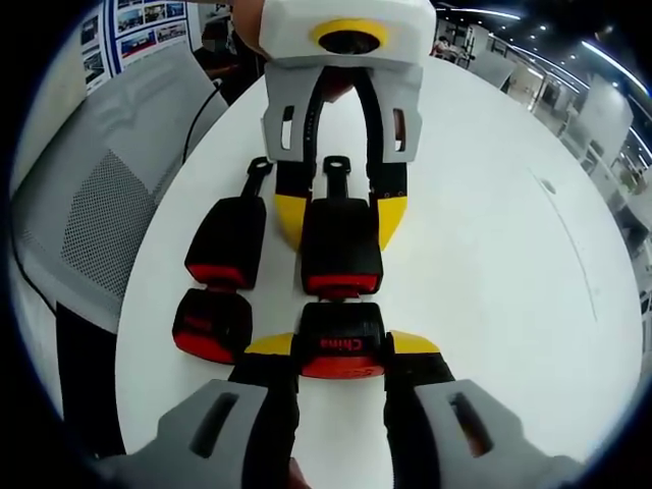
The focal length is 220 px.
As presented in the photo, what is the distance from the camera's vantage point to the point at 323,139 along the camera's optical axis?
26.9 centimetres

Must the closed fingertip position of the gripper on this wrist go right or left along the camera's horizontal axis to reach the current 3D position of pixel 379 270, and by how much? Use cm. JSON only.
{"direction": "right", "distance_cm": 2.5}

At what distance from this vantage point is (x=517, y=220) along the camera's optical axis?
210mm

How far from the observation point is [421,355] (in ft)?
0.266

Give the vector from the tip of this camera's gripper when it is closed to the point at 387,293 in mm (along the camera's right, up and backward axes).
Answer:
(39, 23, -35)

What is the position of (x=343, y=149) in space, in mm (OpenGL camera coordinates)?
(15, 120, -255)

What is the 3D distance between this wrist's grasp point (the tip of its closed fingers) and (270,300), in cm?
6.1

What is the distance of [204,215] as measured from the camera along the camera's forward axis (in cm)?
19.8

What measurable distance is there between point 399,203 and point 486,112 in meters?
0.515

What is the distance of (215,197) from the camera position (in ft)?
0.695

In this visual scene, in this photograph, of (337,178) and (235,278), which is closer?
(235,278)

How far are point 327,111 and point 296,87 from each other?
10.16 inches

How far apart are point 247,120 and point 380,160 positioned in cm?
30.0

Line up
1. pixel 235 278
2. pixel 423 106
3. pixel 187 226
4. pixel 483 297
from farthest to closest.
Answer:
1. pixel 423 106
2. pixel 187 226
3. pixel 483 297
4. pixel 235 278

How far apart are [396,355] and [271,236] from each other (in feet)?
0.452

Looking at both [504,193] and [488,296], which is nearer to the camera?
[488,296]

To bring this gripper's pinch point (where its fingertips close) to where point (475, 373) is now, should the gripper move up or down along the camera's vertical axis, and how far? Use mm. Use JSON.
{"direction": "down", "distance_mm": 42}

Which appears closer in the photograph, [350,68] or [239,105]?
[350,68]

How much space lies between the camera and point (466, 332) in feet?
0.464

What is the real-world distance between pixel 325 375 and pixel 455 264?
149mm

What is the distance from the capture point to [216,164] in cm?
24.4

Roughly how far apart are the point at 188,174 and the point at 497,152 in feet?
1.628

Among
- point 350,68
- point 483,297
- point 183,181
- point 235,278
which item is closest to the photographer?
point 350,68

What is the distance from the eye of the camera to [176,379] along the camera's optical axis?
110mm

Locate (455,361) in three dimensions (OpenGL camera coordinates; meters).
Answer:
(0.096, -0.091, -0.129)

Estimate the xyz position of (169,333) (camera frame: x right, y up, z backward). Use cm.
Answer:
(-13.4, -7.4, -13.0)

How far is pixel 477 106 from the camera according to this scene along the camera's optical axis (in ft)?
1.241
